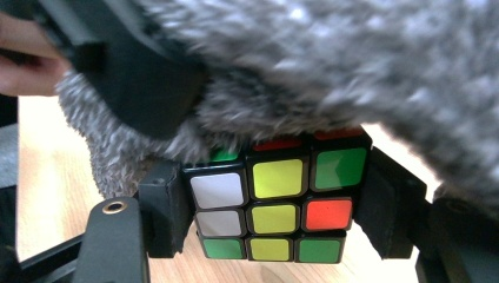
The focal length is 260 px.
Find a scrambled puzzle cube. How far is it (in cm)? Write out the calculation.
Location: (274, 191)
Endpoints: (196, 213), (356, 194)
Apparent size = sqrt((356 - 196)**2 + (213 - 194)**2) = 161 px
Physical size ~ 6.6 cm
Distance from the camera = focal length * physical size / apparent size = 260 * 6.6 / 161 = 10.7 cm
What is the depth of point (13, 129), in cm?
113.2
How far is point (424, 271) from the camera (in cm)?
7.4
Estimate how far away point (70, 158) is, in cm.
22.9
